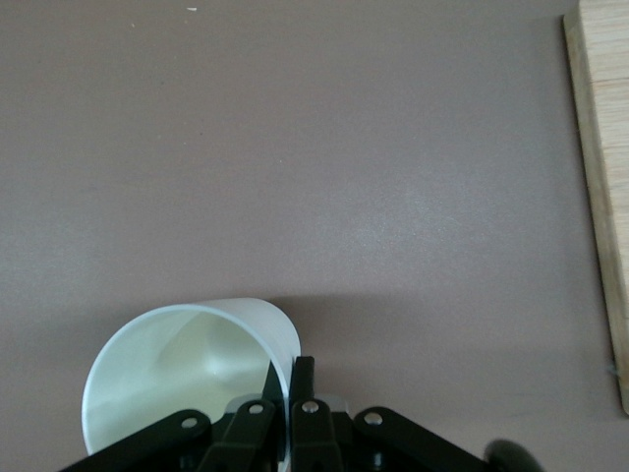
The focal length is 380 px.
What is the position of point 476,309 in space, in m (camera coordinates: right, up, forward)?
(0.092, -0.041, 0.218)

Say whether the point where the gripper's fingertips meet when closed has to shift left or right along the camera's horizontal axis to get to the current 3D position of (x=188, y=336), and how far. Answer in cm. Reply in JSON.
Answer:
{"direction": "left", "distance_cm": 5.4}

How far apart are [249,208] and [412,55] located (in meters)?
0.138

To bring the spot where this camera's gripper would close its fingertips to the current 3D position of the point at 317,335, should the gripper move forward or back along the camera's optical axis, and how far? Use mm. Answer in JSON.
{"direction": "forward", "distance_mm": 57}

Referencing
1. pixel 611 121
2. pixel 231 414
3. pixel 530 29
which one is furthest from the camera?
pixel 530 29

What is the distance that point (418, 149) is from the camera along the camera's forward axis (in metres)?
0.228

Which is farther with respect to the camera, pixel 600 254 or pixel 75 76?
pixel 75 76

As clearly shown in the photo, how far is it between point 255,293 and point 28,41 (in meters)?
0.219

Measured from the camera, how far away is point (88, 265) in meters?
0.230

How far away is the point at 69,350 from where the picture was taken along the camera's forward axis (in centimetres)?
22.6

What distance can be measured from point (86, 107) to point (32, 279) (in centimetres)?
11.2

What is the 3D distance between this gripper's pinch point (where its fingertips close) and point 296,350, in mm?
26

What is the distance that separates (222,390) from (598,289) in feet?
0.717

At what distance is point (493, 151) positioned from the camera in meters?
0.225

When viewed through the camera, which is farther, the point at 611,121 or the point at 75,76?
the point at 75,76

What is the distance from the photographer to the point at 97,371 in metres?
0.130

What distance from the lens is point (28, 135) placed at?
0.782 ft

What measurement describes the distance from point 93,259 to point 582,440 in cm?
30.1

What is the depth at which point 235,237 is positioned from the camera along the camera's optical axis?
0.746 ft

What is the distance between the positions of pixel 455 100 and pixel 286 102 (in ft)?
0.337

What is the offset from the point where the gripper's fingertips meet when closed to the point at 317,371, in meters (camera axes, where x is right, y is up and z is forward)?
(0.011, -0.017, 0.055)

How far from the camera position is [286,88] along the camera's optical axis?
23.4 centimetres

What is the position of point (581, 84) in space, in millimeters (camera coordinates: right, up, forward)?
(153, 89, 217)

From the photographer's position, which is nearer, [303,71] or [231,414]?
[231,414]

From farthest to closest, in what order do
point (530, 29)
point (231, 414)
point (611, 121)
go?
1. point (530, 29)
2. point (611, 121)
3. point (231, 414)

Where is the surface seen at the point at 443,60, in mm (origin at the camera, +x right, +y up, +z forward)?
(78, 109, 232)

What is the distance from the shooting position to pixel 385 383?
0.710 ft
